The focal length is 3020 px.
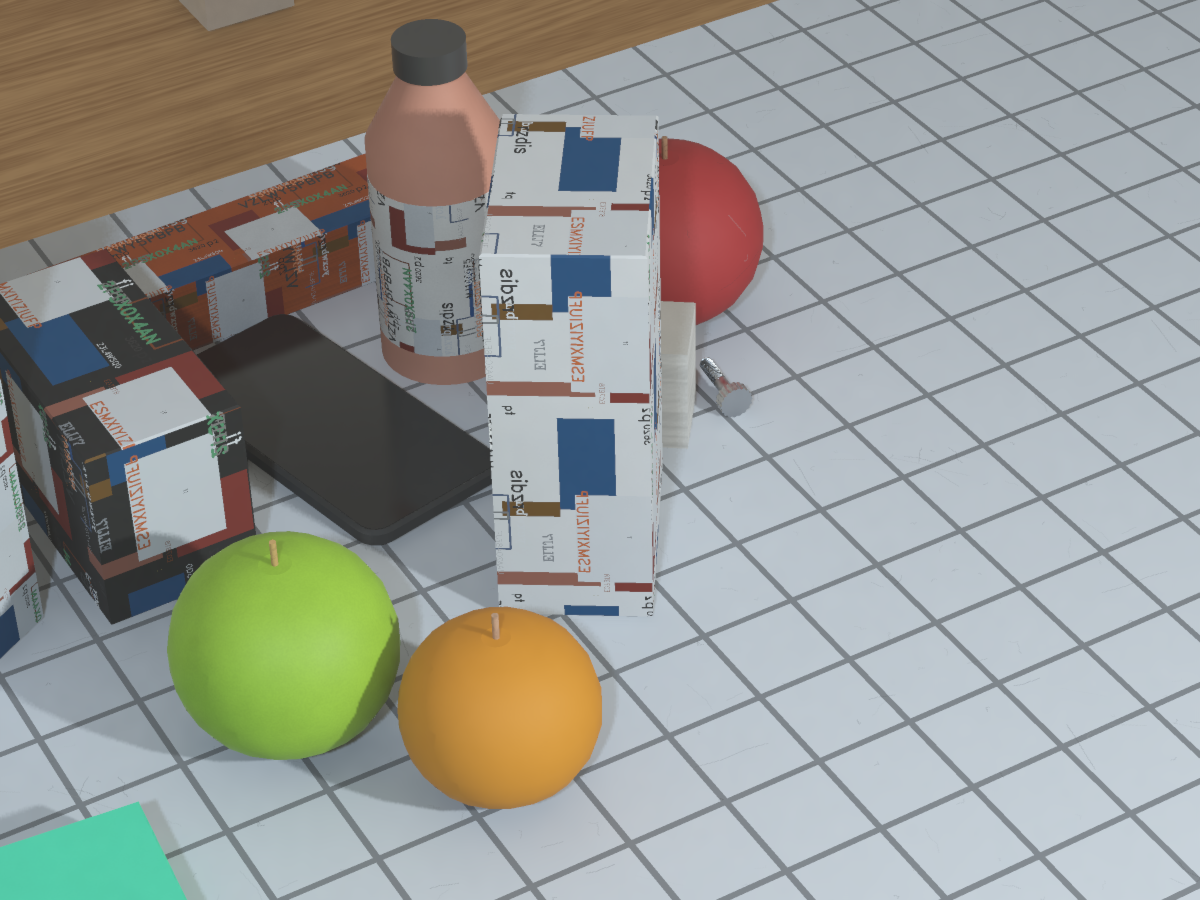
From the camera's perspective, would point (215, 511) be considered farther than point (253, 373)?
No

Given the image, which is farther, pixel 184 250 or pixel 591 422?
pixel 184 250

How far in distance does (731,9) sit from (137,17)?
59.6cm

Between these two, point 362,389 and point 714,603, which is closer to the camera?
point 714,603

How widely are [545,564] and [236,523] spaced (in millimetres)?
122

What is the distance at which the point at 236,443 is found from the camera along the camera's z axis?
1.140 metres

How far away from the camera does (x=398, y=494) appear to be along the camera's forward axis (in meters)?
1.202

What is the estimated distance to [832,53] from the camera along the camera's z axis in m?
1.477

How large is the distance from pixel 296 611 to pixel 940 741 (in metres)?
0.239

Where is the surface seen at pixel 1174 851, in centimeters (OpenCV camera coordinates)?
(20.0, 14.0, 105.1)

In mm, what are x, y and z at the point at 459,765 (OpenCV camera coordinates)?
(-48, 109, 1038)

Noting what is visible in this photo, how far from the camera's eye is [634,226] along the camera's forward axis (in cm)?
106.4

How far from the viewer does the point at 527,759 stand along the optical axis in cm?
103.6

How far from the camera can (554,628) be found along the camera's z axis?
3.473ft

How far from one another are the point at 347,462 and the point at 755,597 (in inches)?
7.07

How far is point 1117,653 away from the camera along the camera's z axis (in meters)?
1.132

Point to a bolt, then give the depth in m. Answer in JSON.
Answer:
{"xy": [729, 393], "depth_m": 1.241}

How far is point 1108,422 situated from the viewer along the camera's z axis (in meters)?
1.242
